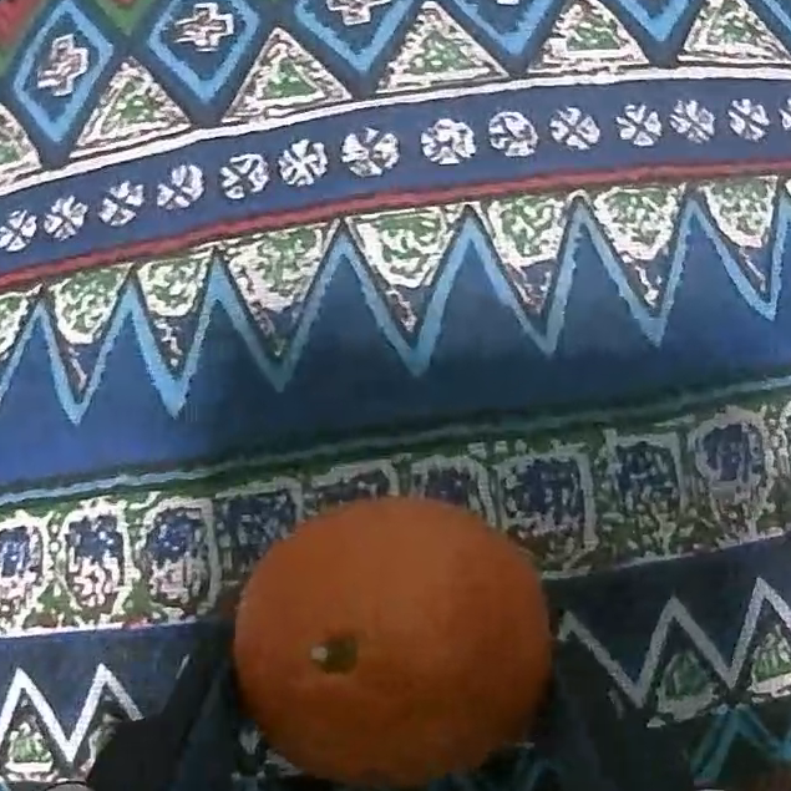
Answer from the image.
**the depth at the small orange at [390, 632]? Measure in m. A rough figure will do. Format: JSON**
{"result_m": 0.09}

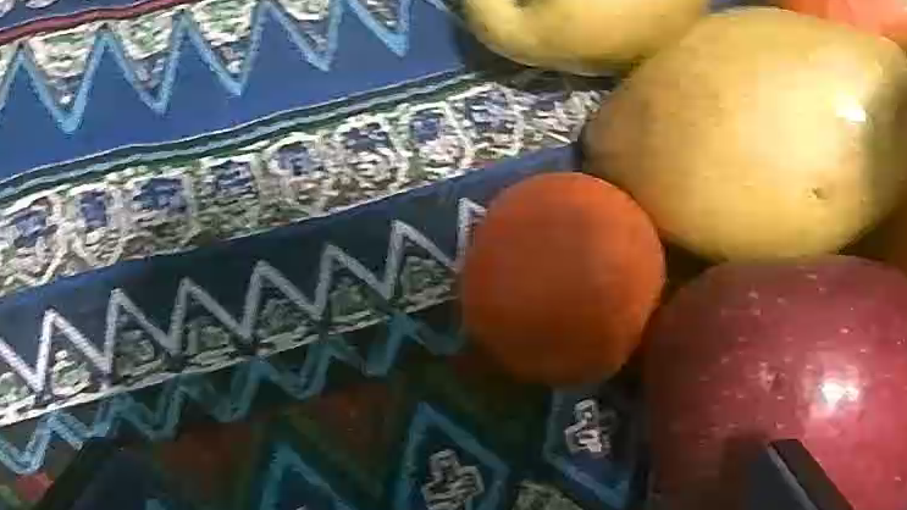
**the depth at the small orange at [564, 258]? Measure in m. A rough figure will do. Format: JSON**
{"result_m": 0.15}

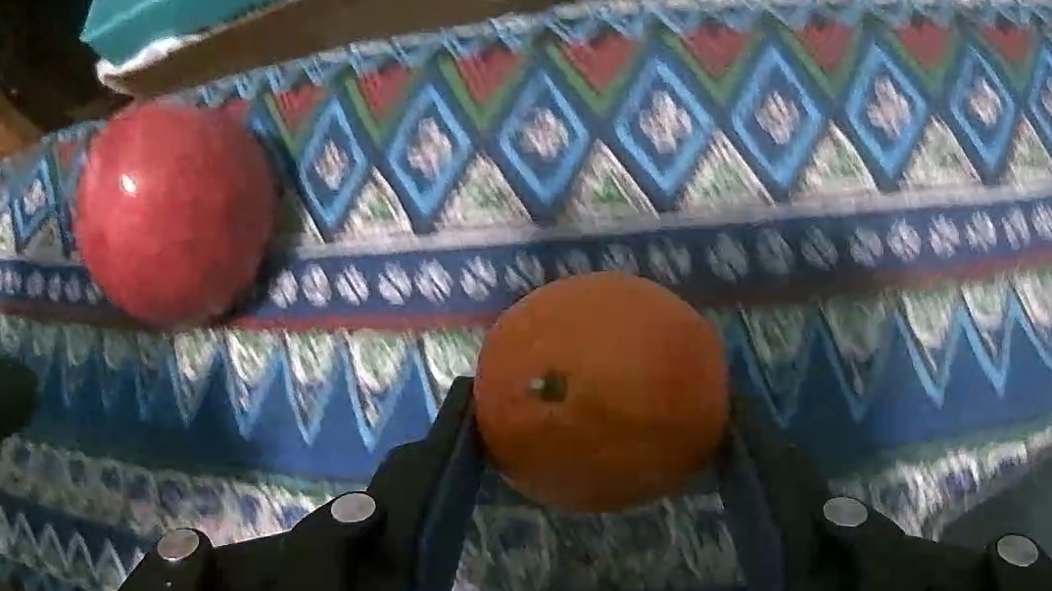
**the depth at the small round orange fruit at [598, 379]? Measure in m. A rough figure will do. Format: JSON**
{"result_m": 0.09}

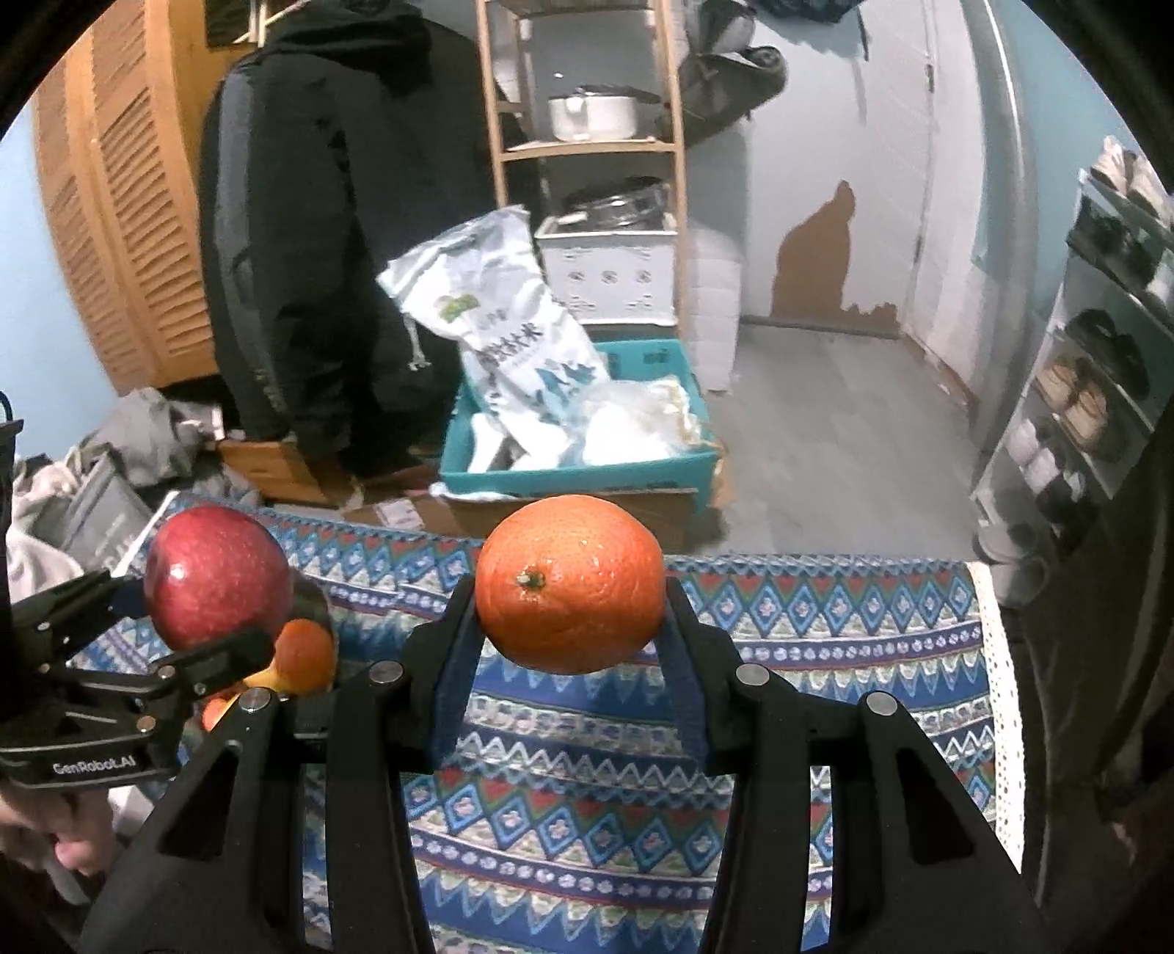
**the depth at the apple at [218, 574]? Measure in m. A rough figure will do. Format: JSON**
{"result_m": 0.13}

